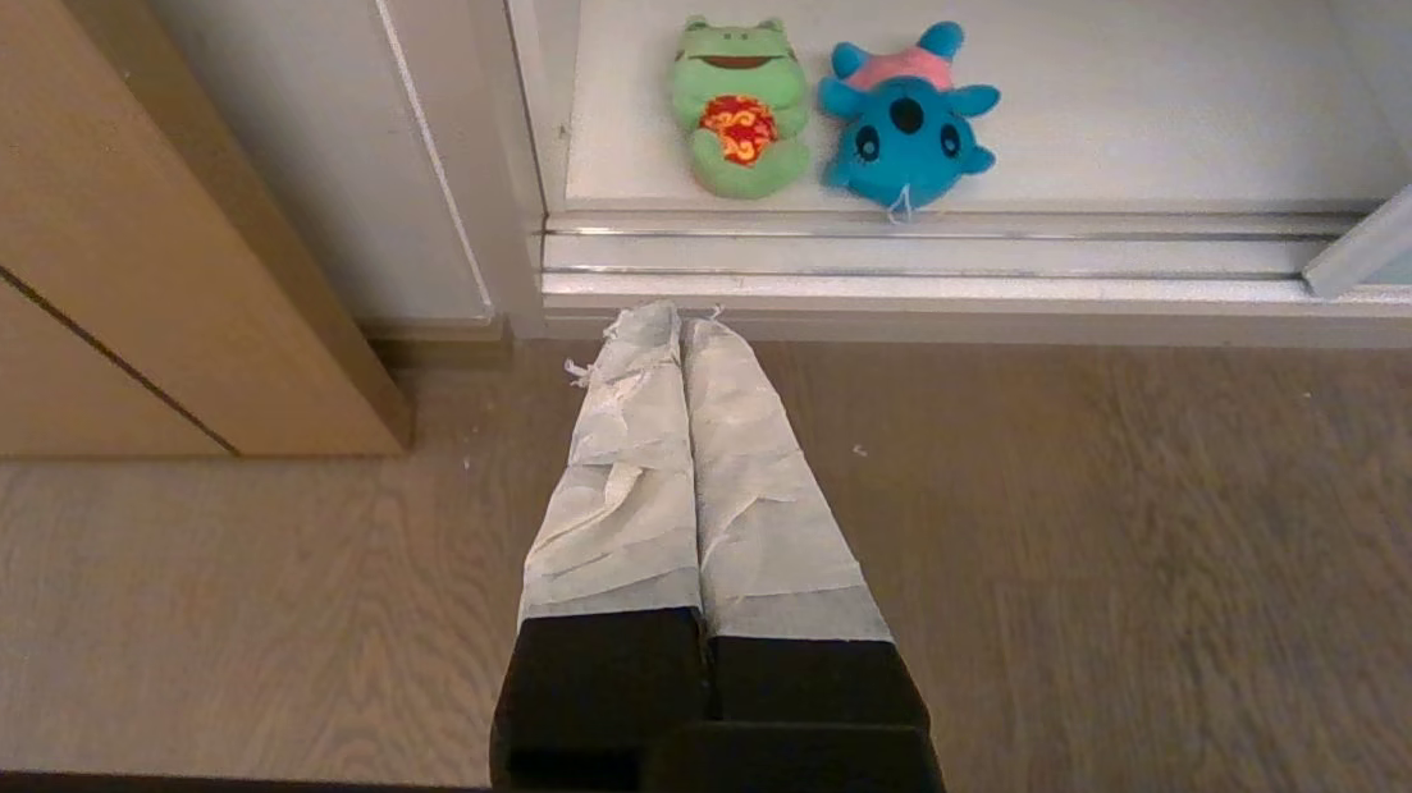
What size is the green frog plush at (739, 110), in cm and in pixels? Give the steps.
Physical size ≈ 16.2 cm
Edges: (737, 27), (742, 197)
Apparent size = √((742 − 737)² + (197 − 27)²) = 170 px
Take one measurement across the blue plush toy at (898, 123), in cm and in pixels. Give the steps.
Physical size ≈ 14.9 cm
Edges: (841, 135), (997, 103)
Apparent size = √((997 − 841)² + (135 − 103)²) = 159 px
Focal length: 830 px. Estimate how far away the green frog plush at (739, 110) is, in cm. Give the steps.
Distance = focal length × physical size ÷ apparent size = 830 × 16.2 ÷ 170 = 79.1 cm
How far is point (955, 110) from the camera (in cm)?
72.3
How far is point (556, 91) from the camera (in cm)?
72.8
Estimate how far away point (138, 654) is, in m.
0.723
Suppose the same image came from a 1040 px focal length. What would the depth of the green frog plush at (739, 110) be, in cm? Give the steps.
Distance = focal length × physical size ÷ apparent size = 1040 × 16.2 ÷ 170 = 99.1 cm
